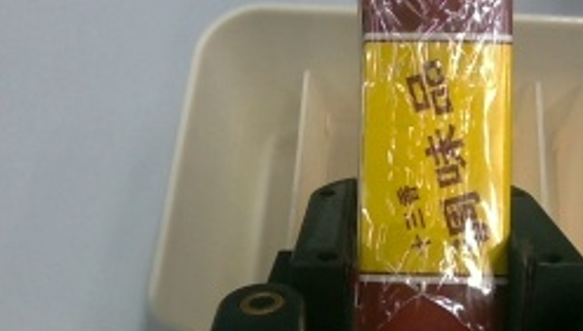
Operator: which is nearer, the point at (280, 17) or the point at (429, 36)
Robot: point at (429, 36)
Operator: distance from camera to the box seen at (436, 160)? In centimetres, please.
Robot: 8.7
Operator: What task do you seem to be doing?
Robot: Picking up or placing a packaged item
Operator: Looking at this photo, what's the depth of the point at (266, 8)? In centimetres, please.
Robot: 20.9
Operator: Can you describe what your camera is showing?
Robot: My dark gripper is around a shiny, plastic-wrapped red and yellow package with Chinese writing on it, with a pale divided container behind it.
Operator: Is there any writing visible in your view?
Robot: Yes, there is writing in view.
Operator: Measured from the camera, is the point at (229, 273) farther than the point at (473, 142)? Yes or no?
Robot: Yes
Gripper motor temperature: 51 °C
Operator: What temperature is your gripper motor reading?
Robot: My gripper motor is reading 51 °C.
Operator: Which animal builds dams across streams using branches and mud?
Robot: The beaver
